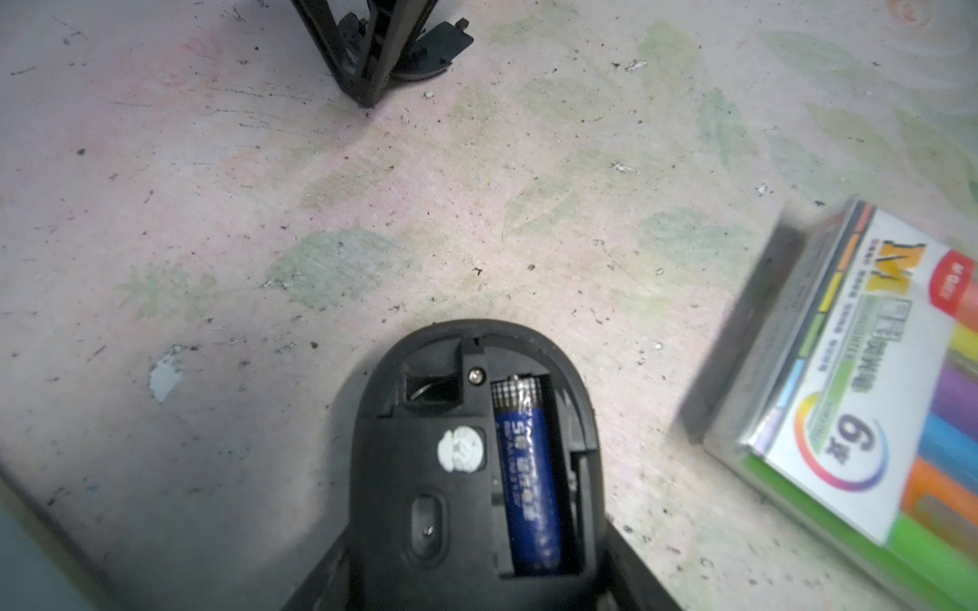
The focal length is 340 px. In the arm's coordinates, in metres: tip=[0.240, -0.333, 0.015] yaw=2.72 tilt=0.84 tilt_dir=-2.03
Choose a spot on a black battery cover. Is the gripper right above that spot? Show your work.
Black battery cover: at (438, 48)
Spot straight below the gripper: (478, 519)
Gap right in the picture ≈ -0.018 m
Gap up in the picture ≈ 0.177 m
Picture right, in the arm's axes = (cos(yaw), sin(yaw)) = (cos(2.72), sin(2.72)) = (-0.912, 0.409)
Picture up, in the arm's axes = (-sin(yaw), cos(yaw)) = (-0.409, -0.912)
Move = gap right * picture right + gap up * picture up = -0.018 * (-0.912, 0.409) + 0.177 * (-0.409, -0.912) = (-0.056, -0.169) m
Target = tip + move = (0.240, -0.333) + (-0.056, -0.169) = (0.184, -0.502) m
Length of the move = sqrt((-0.056)^2 + (-0.169)^2) = 0.178 m
Lined up (within 0.02 m)? 0.178 >= 0.02, so no
